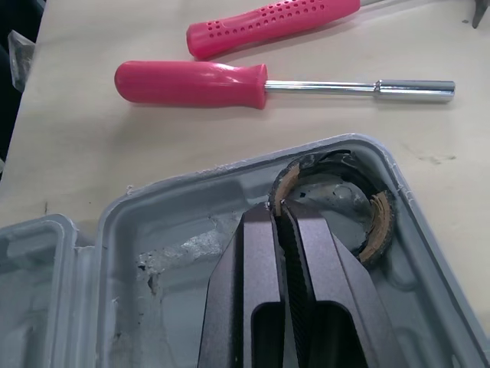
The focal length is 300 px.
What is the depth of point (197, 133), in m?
0.174
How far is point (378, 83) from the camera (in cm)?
15.7
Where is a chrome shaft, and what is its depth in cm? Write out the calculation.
Pixel: (429, 91)
Edges: (265, 88), (454, 91)
Apparent size = sqrt((454 - 265)**2 + (91 - 88)**2) = 189 px
Actual size ~ 9.4 cm
Distance from the camera = focal length * actual size / apparent size = 300 * 9.4 / 189 = 14.9 cm
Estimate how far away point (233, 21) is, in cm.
18.5
